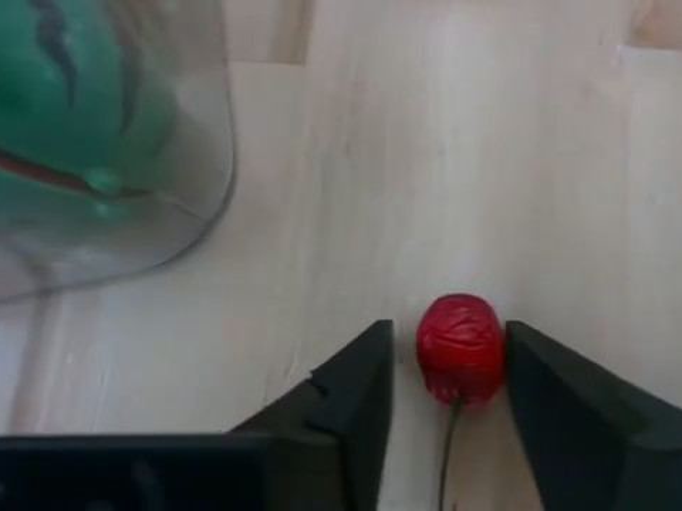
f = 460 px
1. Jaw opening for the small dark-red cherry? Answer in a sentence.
To grasp the small dark-red cherry, the gripper must open about 0.7in.
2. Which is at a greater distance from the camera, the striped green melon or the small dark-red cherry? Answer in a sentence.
Between the striped green melon and the small dark-red cherry, the greater distance from the camera belongs to the small dark-red cherry.
